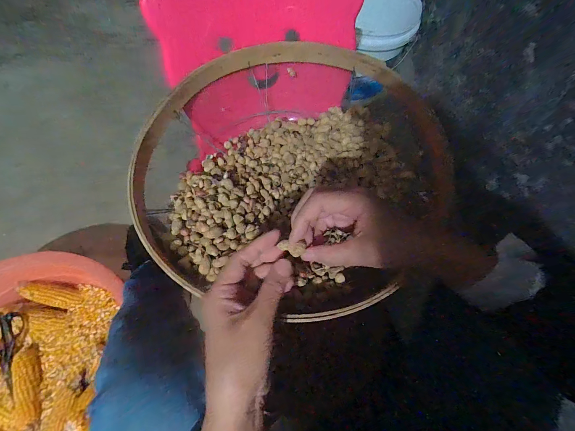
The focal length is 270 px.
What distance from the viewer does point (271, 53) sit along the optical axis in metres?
0.464

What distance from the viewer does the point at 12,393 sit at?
544 millimetres

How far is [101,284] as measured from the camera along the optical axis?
634 millimetres

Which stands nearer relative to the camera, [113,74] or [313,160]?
[313,160]

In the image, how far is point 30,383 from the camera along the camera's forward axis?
544 millimetres

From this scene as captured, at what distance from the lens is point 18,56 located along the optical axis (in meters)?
0.873

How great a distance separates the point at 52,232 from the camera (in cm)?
88.1

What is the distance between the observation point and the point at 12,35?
0.857 meters

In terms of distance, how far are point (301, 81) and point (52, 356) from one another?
75.0 cm

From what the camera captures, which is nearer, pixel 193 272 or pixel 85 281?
pixel 193 272

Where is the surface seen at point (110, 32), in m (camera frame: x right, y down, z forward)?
(-0.648, -0.670, 0.991)

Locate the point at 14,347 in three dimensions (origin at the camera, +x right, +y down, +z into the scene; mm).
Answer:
(-567, 274, 561)

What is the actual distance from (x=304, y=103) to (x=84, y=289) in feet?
2.110

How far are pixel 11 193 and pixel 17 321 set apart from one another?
0.457 meters

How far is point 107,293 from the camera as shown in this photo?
0.630 m

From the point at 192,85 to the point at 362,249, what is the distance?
385 mm

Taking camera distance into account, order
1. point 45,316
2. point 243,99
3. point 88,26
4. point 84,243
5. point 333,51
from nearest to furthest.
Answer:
point 333,51 < point 243,99 < point 45,316 < point 84,243 < point 88,26

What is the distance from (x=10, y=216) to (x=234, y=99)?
32.12 inches

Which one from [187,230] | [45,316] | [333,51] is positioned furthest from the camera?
[45,316]

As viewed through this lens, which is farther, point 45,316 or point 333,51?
point 45,316

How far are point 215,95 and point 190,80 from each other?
0.193 feet

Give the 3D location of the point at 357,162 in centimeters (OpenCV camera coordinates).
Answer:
(12.2, -9.1, 46.8)

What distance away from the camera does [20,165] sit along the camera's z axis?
0.846 metres
